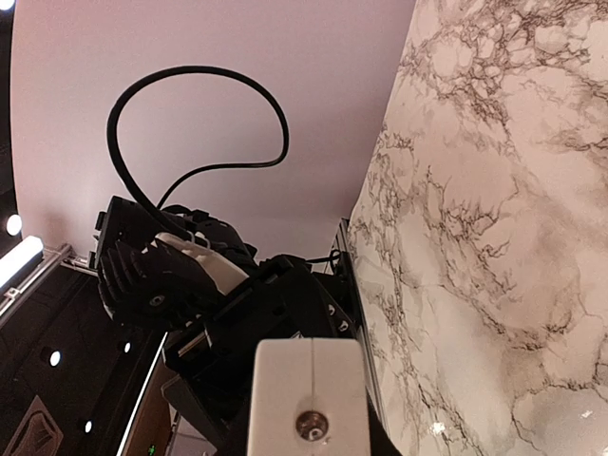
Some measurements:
**What distance separates pixel x=42, y=403 from the camera?**
2.436 m.

**Estimate the distance from the camera to pixel x=383, y=206.**
0.474 m.

**Is pixel x=14, y=178 more remote from the camera than pixel x=488, y=297? (yes/no)**
Yes.

**Depth of pixel x=38, y=85 from the viewer?**
0.569 m.

**Is pixel x=231, y=29 farther from the camera than pixel x=253, y=290, or is it the other way around?**
Pixel x=231, y=29.

**Straight-line distance, pixel x=383, y=206 to pixel x=14, y=178?**
0.956 m.

